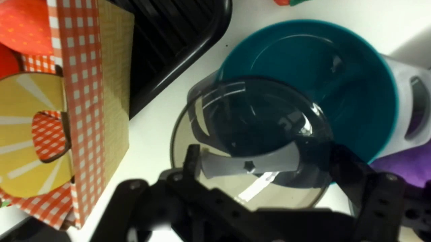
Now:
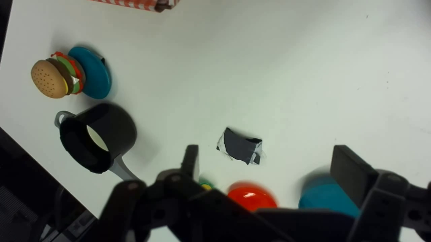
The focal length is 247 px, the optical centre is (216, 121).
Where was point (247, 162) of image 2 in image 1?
out of view
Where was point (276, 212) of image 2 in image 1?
on the gripper
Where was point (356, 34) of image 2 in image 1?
hidden
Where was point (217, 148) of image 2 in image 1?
out of view
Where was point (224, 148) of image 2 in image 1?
out of view
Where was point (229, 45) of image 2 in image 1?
hidden
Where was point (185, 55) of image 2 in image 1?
hidden
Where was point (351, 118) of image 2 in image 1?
out of view
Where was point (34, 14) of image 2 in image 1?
out of view
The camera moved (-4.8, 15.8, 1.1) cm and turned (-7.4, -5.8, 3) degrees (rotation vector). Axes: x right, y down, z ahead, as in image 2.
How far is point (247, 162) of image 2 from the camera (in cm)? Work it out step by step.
Match in image 1: out of view, so can't triangulate
Depth by eye ~ 40.5 cm
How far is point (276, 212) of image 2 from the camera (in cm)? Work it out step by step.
Match in image 1: it moves with the camera, so can't triangulate
Depth by eye ~ 9.6 cm
